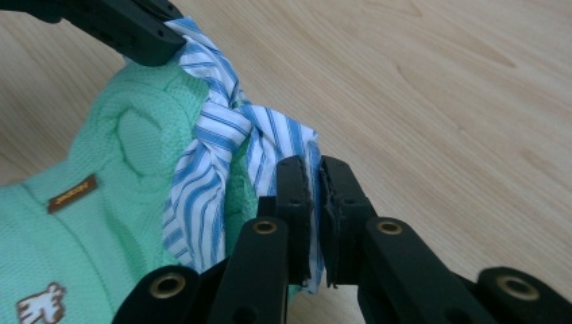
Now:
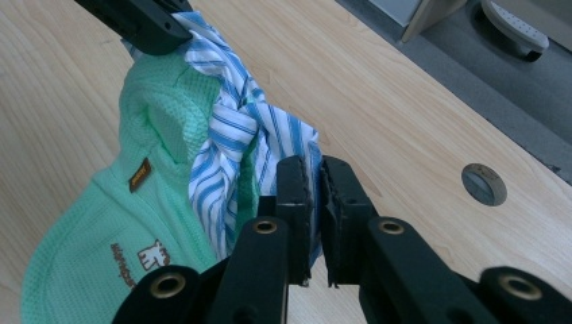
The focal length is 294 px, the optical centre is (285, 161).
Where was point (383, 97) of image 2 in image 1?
out of view
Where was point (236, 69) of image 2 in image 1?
moved
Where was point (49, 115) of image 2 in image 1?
[73, 46]
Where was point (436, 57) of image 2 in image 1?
out of view
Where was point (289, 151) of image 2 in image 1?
moved
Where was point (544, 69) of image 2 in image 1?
out of view
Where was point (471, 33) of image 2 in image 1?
out of view
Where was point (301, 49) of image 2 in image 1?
out of view
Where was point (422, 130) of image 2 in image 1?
out of view
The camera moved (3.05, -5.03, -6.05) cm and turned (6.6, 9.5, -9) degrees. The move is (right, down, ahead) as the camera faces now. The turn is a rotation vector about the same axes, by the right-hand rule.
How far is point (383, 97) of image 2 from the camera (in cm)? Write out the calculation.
Match in image 1: out of view, so can't triangulate
Depth by eye ~ 34.2 cm
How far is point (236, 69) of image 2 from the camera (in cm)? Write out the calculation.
Match in image 1: it moved, so can't triangulate
Depth by eye ~ 12.3 cm
